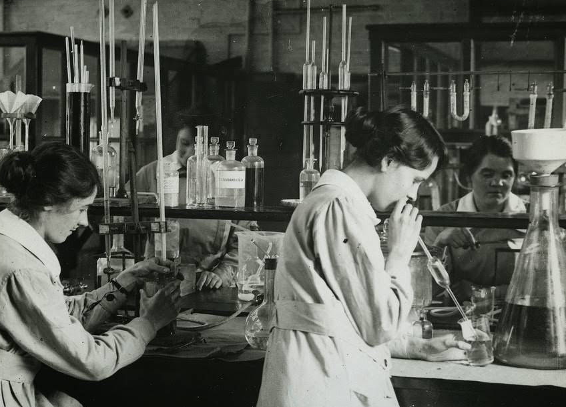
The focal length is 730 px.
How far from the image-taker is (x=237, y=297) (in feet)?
9.48

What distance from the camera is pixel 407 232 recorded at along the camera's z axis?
177cm

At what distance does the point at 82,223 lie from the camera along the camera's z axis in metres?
2.01

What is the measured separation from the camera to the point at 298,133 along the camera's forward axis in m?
6.02

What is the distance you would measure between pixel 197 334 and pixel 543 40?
178 inches

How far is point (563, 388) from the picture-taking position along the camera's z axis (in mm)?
1813

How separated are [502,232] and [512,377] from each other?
162 centimetres

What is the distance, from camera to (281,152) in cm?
613

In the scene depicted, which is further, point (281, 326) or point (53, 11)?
point (53, 11)

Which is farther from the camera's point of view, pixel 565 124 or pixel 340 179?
pixel 565 124

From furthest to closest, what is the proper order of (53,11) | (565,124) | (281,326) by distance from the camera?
1. (53,11)
2. (565,124)
3. (281,326)

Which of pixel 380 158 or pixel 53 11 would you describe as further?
pixel 53 11

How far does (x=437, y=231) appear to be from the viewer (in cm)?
356

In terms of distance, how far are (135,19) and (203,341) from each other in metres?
4.89

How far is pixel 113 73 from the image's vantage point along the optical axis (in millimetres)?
2477

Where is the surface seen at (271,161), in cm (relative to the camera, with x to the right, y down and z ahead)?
(-10, -35, 609)

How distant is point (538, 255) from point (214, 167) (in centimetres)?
108

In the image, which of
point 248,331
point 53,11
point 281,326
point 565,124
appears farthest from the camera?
point 53,11

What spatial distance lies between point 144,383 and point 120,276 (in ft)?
1.10

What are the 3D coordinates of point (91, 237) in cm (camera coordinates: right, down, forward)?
(-123, 22, 461)

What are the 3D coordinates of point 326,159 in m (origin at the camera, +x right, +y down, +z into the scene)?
(0.15, -0.15, 2.46)

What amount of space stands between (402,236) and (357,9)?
478cm

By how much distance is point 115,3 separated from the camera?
257 inches
